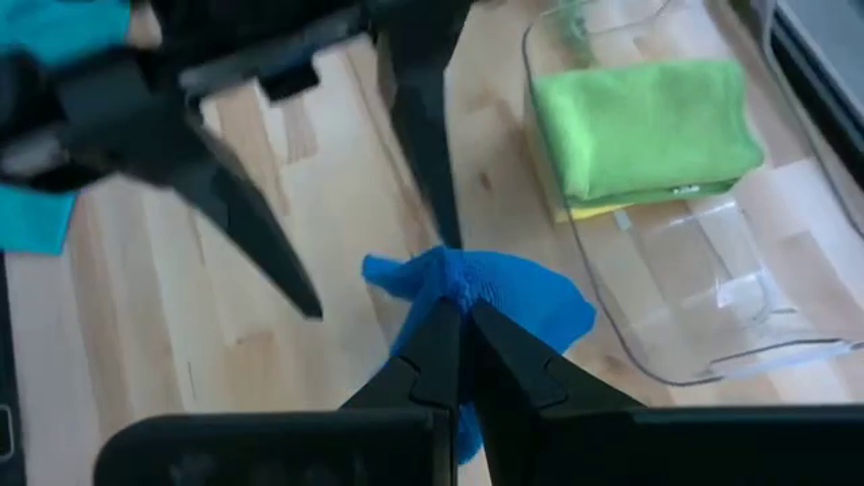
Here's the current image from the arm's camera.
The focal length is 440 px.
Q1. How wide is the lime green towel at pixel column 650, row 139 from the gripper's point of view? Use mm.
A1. roughly 103 mm

